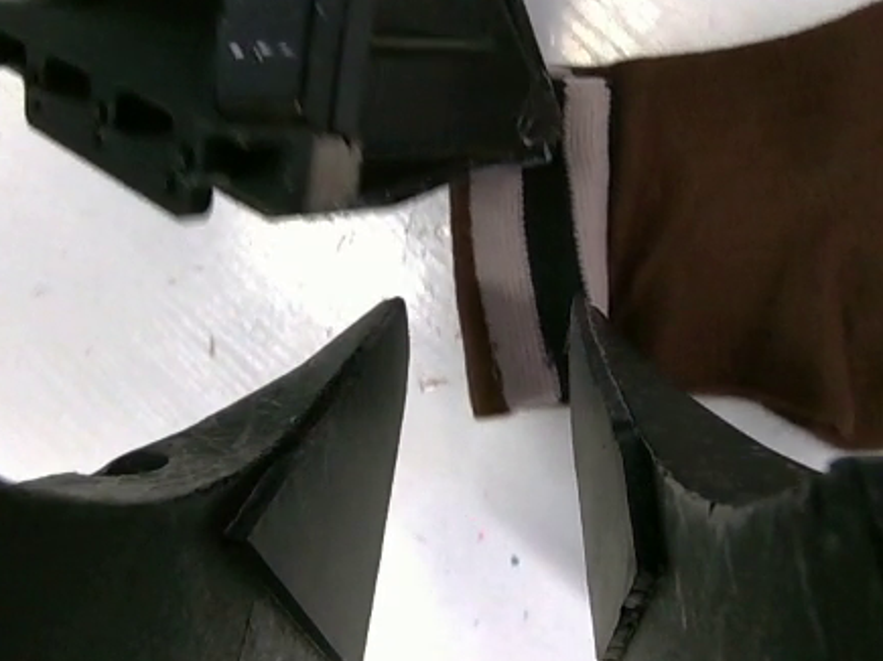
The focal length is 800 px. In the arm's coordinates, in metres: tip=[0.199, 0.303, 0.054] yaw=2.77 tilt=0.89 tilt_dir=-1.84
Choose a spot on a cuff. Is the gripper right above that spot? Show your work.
Cuff: at (518, 292)
Where the gripper would land: (513, 306)
Error right in the picture ≈ 0.002 m
Error up in the picture ≈ 0.004 m
Picture right, in the arm's axes = (cos(yaw), sin(yaw)) = (cos(2.77), sin(2.77)) = (-0.932, 0.363)
Picture up, in the arm's axes = (-sin(yaw), cos(yaw)) = (-0.363, -0.932)
Move = error right * picture right + error up * picture up = 0.002 * (-0.932, 0.363) + 0.004 * (-0.363, -0.932) = (-0.003, -0.003) m
Goal = tip + move = (0.199, 0.303) + (-0.003, -0.003) = (0.196, 0.300) m
Distance to move = sqrt((-0.003)^2 + (-0.003)^2) = 0.004 m
Lined up (within 0.02 m)? 0.004 < 0.02, so yes
